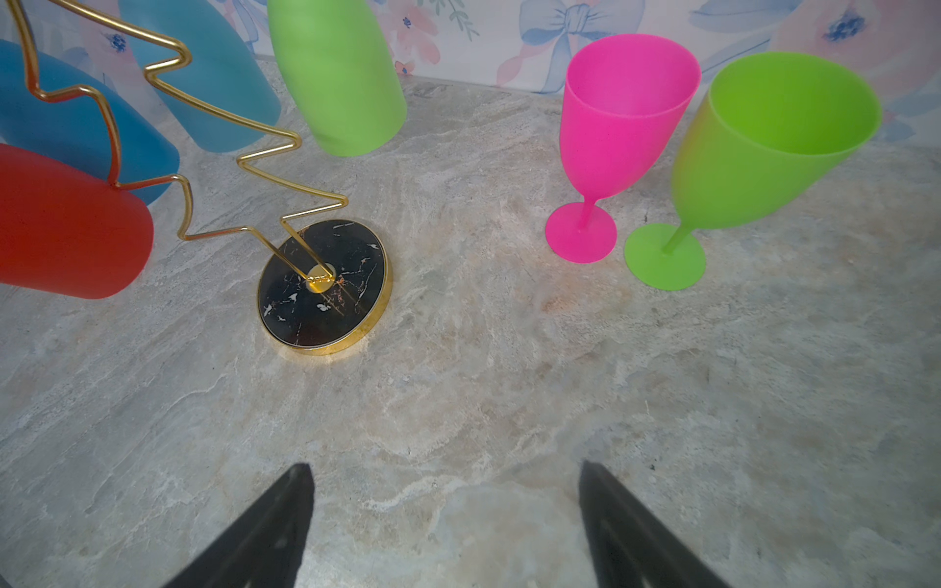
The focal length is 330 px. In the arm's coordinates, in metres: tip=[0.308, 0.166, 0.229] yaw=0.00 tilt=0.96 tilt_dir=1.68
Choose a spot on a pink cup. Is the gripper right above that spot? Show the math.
Pink cup: at (632, 78)
Spot straight below the gripper: (477, 478)
Gap right in the image ≈ 0.138 m
Gap up in the image ≈ 0.253 m
Image right, in the arm's axes = (cos(yaw), sin(yaw)) = (cos(0.00), sin(0.00)) = (1.000, 0.000)
Image up, in the arm's axes = (-sin(yaw), cos(yaw)) = (0.000, 1.000)
Move = gap right × image right + gap up × image up = 0.138 × (1.000, 0.000) + 0.253 × (0.000, 1.000) = (0.138, 0.253) m
Target = tip + move = (0.308, 0.166) + (0.138, 0.253) = (0.446, 0.419) m
Distance to move = √(0.138² + 0.253²) = 0.288 m
Lined up (within 0.02 m)? 0.288 ≥ 0.02, so no
